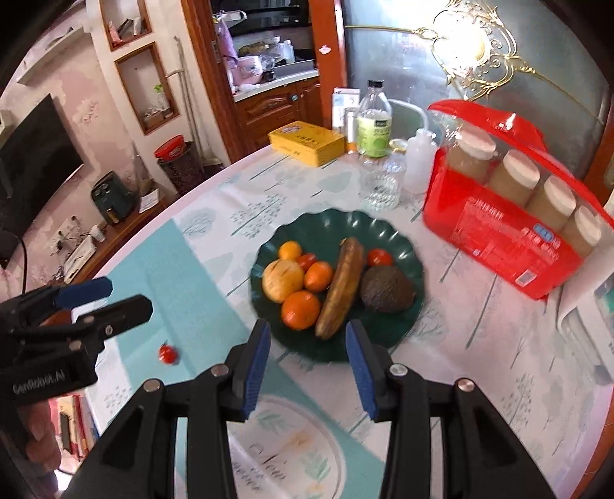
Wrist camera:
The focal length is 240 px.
Can you tell me which is farther away, the dark green scalloped plate at (392, 230) or the point at (320, 339)?
=> The dark green scalloped plate at (392, 230).
Estimate depth: the point at (383, 242).
=> 344 millimeters.
please estimate depth for the small yellow citrus at (291, 250)
=> 334 millimeters.
Estimate the camera's range to the point at (294, 160).
=> 529 millimeters.
the point at (462, 129) or the point at (298, 81) nearer to camera
=> The point at (462, 129).
Not the pixel distance, the real one: how far is the point at (207, 84) from the dark green scalloped plate at (392, 230)?
=> 1172 millimeters.
